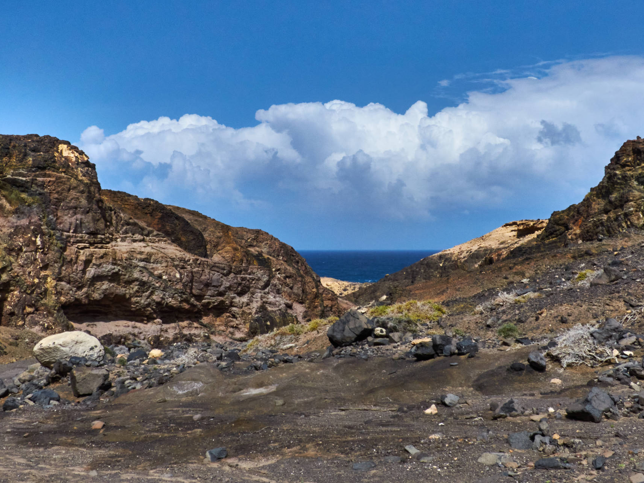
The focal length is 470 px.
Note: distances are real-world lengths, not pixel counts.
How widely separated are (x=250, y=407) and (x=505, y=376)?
4.50m

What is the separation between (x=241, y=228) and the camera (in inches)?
1085

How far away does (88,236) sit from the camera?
16277 millimetres

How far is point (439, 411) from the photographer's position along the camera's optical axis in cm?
718

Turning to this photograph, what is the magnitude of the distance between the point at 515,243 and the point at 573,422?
36383mm

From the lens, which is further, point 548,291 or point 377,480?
point 548,291

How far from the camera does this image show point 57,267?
15299 mm

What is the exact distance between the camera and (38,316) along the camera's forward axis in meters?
14.6

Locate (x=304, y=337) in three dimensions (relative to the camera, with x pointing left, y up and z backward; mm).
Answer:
(565, -3098, -15211)

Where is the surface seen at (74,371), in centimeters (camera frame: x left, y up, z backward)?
(497, -263, -953)

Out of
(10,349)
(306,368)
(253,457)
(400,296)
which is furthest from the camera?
(400,296)

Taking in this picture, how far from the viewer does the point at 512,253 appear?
1209 inches

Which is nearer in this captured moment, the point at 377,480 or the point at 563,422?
the point at 377,480

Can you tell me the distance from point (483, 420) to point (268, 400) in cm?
371

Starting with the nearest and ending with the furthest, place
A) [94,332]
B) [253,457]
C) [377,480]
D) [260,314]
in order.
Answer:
[377,480], [253,457], [94,332], [260,314]

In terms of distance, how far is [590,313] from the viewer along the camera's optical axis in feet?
37.5

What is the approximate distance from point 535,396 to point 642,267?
441 inches

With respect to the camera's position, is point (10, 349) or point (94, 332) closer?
point (10, 349)

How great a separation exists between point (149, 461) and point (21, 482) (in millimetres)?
1346

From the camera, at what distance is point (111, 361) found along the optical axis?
11.5m

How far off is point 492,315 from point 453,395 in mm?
8049

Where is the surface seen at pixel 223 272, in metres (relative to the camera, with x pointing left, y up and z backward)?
(3.95, -1.25, -18.82)

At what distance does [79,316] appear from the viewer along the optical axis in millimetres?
15832
